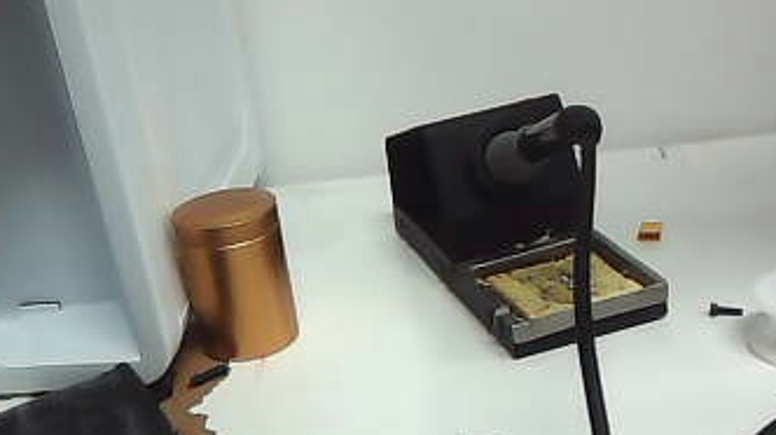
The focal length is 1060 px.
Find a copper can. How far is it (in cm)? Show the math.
Position in the image: (232, 256)
Endpoints: (219, 190), (250, 358)
Span in the image = √((250 - 219)² + (358 - 190)²) = 171 px
Physical span ≈ 7.5 cm
Depth = focal length · physical span / span in the image = 1060 · 7.5 / 171 = 46.5 cm
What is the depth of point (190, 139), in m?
0.50
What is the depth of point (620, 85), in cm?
62.7
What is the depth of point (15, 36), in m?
0.41
